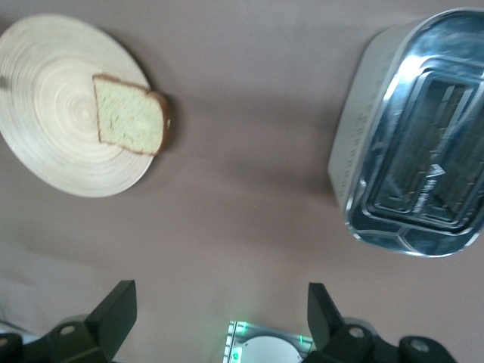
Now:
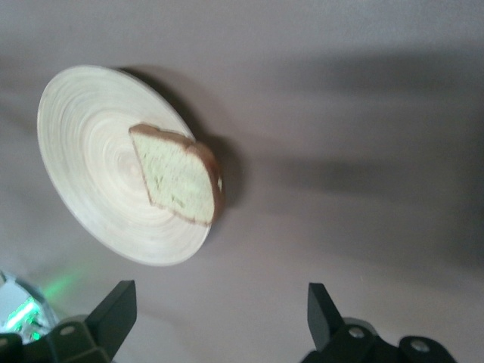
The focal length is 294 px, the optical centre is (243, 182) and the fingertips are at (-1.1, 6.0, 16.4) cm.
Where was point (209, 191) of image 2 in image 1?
[160, 127]
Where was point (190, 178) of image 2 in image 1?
[145, 117]
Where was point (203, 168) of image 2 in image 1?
[158, 109]
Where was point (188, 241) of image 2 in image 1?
[130, 174]
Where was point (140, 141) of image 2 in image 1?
[102, 86]
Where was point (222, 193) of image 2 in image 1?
[168, 131]
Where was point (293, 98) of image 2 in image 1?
[222, 74]
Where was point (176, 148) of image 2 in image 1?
[138, 93]
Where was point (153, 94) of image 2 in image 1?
[122, 50]
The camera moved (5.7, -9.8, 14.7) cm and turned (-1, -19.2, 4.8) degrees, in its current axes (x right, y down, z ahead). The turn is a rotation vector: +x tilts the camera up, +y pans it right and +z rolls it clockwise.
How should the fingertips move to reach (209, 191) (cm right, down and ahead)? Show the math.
In image 1: (160, 127)
Lens distortion: small
Corrected for the turn = (160, 127) rotated by (1, 19.2, -4.8) degrees = (256, 127)
Parallax in y = 127 - 191 = -64 px
Pixels from centre = 127 - 182 = -55 px
Depth = (focal length * move down - pixels from centre * move ahead) / parallax = (294 * (-9.8) - (-55) * 14.7) / (-64) = (-2881.2 - (-808.5)) / (-64) = -2072.7 / (-64) = 32.4 cm
Right of the camera = (x - centre x) * depth / focal length = (209 - 243) * 32.4 / 294 = -3.7 cm
Down from the camera = (y - centre y) * depth / focal length = (191 - 182) * 32.4 / 294 = 1.0 cm
From the fingertips = (right, down, depth) - fingertips = (-3.7, 1.0, 32.4) - (-1.1, 6.0, 16.4) = (-2.6, -5.0, 16.0) cm
Between the fingers? no
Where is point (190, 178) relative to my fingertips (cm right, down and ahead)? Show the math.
In image 1: (145, 117)
Lens distortion: small
Corrected for the turn = (145, 117) rotated by (1, 19.2, -4.8) degrees = (242, 119)
Parallax in y = 119 - 178 = -59 px
Pixels from centre = 119 - 182 = -63 px
Depth = (focal length * move down - pixels from centre * move ahead) / parallax = (294 * (-9.8) - (-63) * 14.7) / (-59) = (-2881.2 - (-926.1)) / (-59) = -1955.1 / (-59) = 33.1 cm
Right of the camera = (x - centre x) * depth / focal length = (190 - 243) * 33.1 / 294 = -6.0 cm
Down from the camera = (y - centre y) * depth / focal length = (178 - 182) * 33.1 / 294 = -0.5 cm
From the fingertips = (right, down, depth) - fingertips = (-6.0, -0.5, 33.1) - (-1.1, 6.0, 16.4) = (-4.9, -6.5, 16.7) cm
Between the fingers? no
